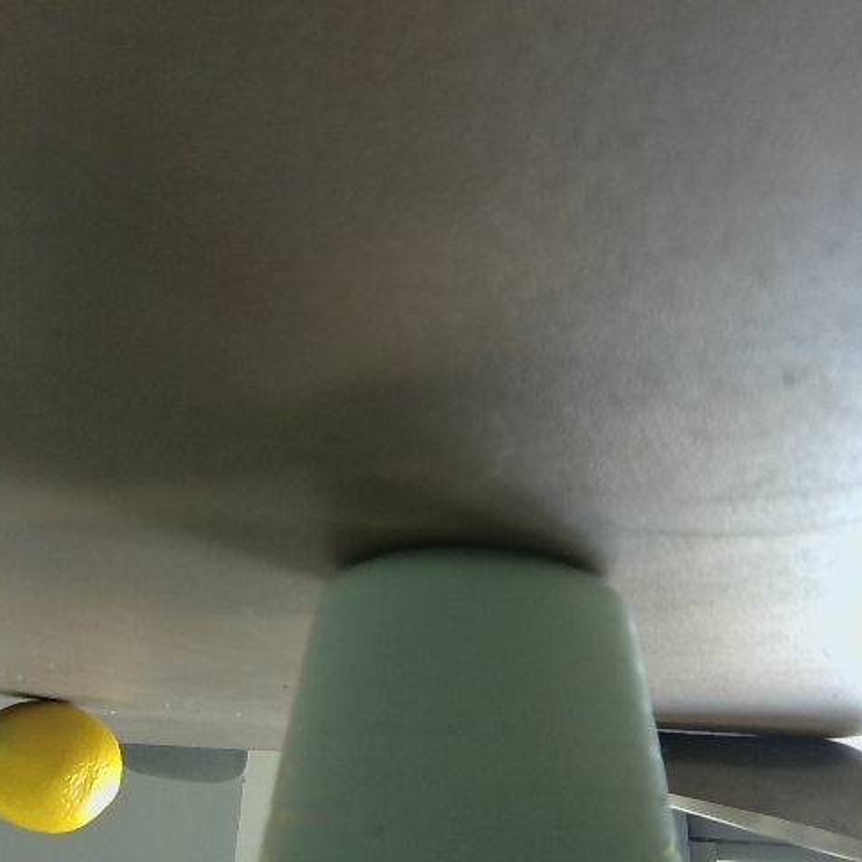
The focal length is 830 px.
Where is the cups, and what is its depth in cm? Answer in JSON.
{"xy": [478, 719], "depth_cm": 11.6}
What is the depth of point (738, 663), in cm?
22.3
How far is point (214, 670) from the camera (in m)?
0.30
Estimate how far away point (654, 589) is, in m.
0.16
